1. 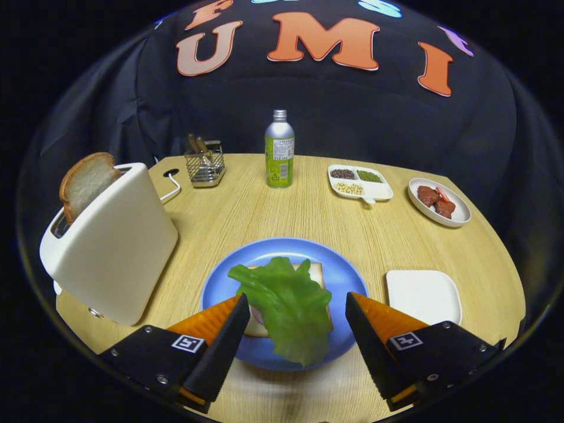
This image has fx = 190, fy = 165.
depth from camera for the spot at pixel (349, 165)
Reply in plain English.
Seen from the camera, the spot at pixel (349, 165) lies at a depth of 53.5 centimeters.

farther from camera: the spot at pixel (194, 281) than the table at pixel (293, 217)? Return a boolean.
false

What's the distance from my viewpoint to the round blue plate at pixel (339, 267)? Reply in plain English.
Looking through the camera, the round blue plate at pixel (339, 267) is about 24.6 centimeters away.

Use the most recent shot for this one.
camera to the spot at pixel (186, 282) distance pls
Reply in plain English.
The spot at pixel (186, 282) appears at a camera distance of 23.1 centimeters.

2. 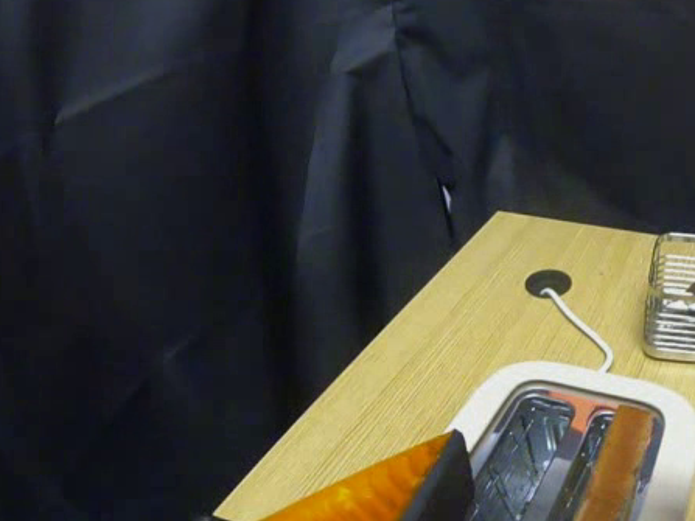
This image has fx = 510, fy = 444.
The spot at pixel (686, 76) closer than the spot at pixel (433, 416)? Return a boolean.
false

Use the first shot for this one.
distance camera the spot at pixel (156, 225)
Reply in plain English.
The depth of the spot at pixel (156, 225) is 22.8 centimeters.

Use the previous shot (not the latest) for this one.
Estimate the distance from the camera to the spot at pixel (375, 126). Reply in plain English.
The spot at pixel (375, 126) appears at a camera distance of 56.5 centimeters.

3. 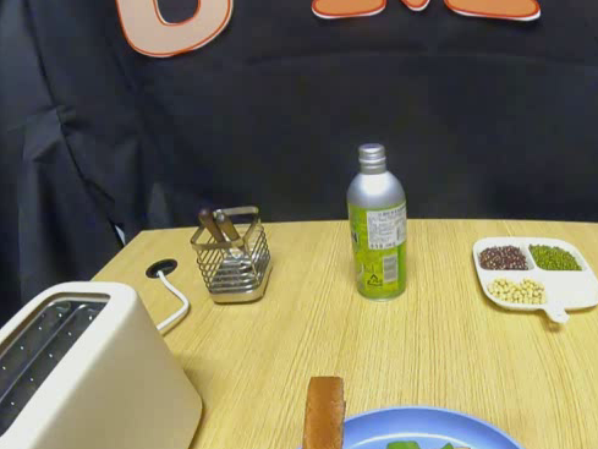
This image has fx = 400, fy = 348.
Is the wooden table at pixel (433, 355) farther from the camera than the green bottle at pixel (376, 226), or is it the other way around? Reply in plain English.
When the wooden table at pixel (433, 355) and the green bottle at pixel (376, 226) are compared by camera distance, the farther is the green bottle.

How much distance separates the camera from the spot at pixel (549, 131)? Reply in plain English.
The distance from the camera to the spot at pixel (549, 131) is 57.8 centimeters.

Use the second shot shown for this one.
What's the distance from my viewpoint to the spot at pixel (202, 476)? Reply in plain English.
The camera sees the spot at pixel (202, 476) at a depth of 77.3 centimeters.

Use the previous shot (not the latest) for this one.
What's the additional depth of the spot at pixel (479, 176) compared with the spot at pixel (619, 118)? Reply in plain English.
Taking the spot at pixel (619, 118) as the reference, the spot at pixel (479, 176) is farther away by 28.6 centimeters.

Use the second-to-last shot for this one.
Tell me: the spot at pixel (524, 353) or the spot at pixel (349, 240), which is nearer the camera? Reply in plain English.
In the depth comparison of the spot at pixel (524, 353) and the spot at pixel (349, 240), the closer one is the spot at pixel (524, 353).

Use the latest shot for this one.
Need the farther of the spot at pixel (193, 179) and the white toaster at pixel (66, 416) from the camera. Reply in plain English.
Depth comparison of the spot at pixel (193, 179) and the white toaster at pixel (66, 416): the farther is the spot at pixel (193, 179).

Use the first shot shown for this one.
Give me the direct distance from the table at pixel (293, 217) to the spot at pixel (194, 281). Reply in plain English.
The segment joining the table at pixel (293, 217) and the spot at pixel (194, 281) has a length of 21.8 centimeters.

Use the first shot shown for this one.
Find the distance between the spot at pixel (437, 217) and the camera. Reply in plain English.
The depth of the spot at pixel (437, 217) is 33.0 centimeters.

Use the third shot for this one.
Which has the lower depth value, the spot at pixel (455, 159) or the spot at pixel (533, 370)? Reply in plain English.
Comparing the spot at pixel (455, 159) and the spot at pixel (533, 370), the smaller distance from the camera belongs to the spot at pixel (533, 370).

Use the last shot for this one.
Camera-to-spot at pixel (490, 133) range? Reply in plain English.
The spot at pixel (490, 133) has a depth from the camera of 62.0 centimeters.

